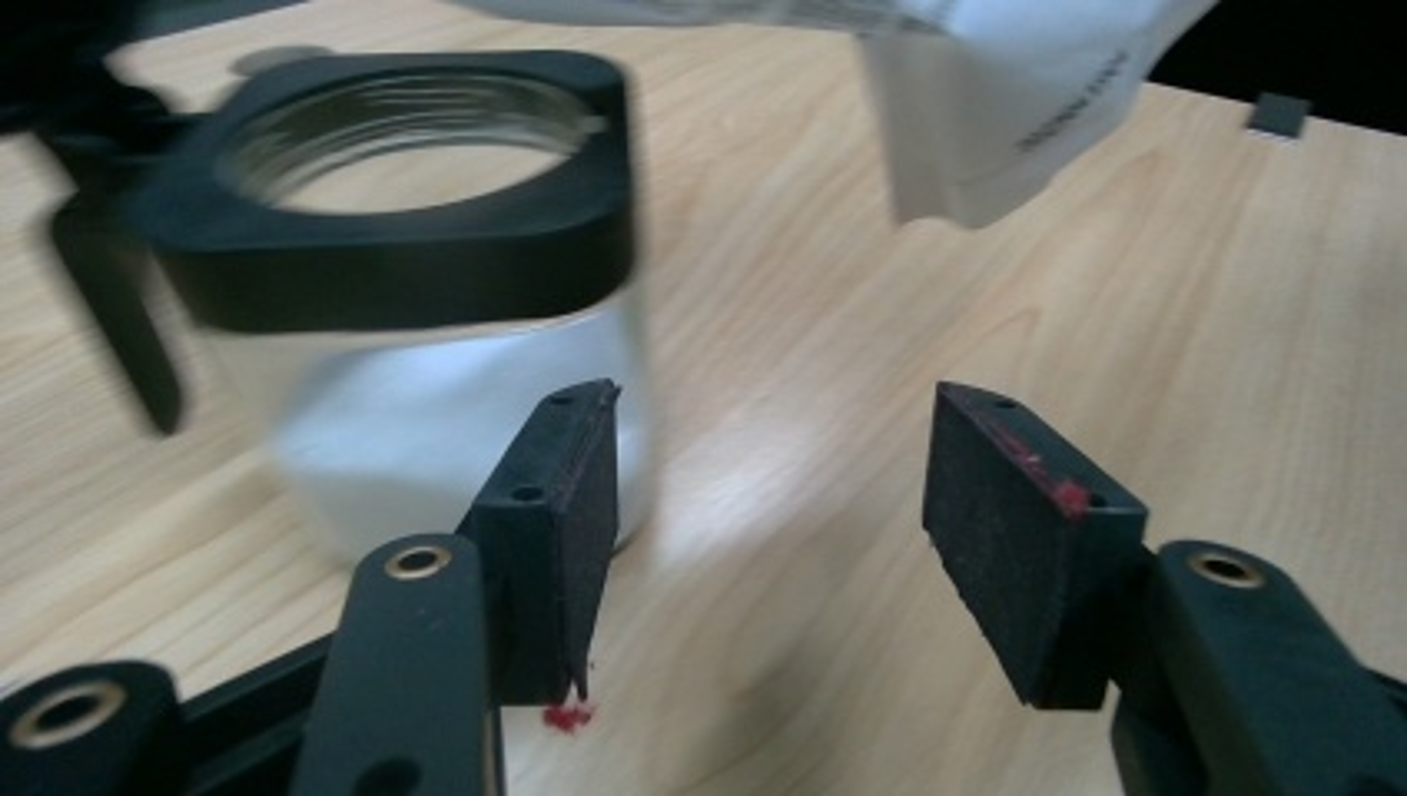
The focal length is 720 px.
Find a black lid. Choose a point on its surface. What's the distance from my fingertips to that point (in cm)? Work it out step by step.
Where the fingertips would meet: at (765, 446), depth ≈ 11.4 cm
Black lid: at (519, 253), depth ≈ 9.7 cm
Forward = object depth - fingertip depth = 9.7 - 11.4 = -1.7 cm
Right of the fingertips ≈ -3.5 cm
Down from the fingertips ≈ -2.7 cm
Total distance = √(forward² + right² + down²) = √((-1.7)² + (-3.5)² + (-2.7)²) = 4.7 cm
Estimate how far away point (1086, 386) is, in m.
0.196
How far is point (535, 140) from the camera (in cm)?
14.1
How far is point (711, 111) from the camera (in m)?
0.329
